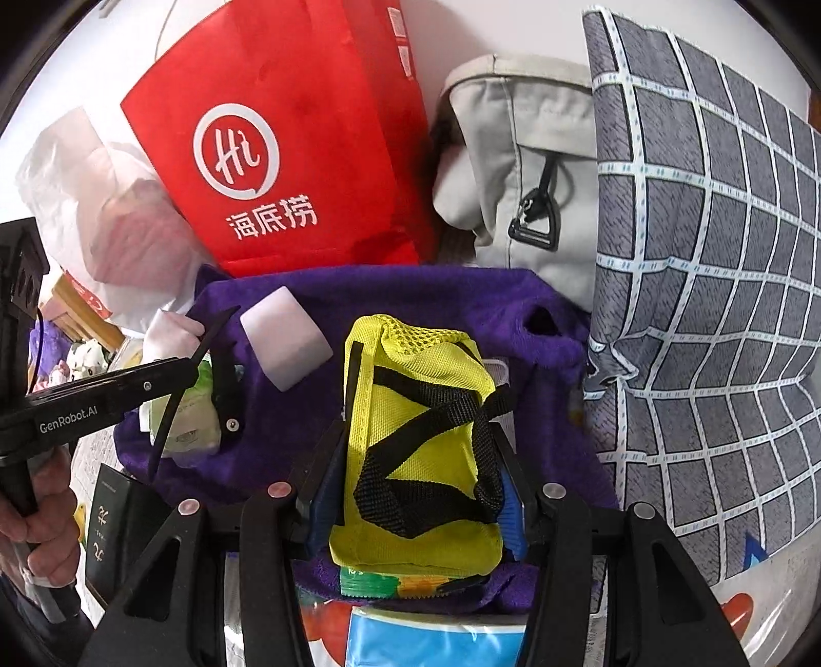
**Question:** Could you tell me the width of the yellow pouch at [423, 483]?
**Answer:** 4.8 centimetres.

**Question:** Work out which of the yellow pouch at [423, 483] and the grey bag at [517, 179] is closer to the camera.
**Answer:** The yellow pouch.

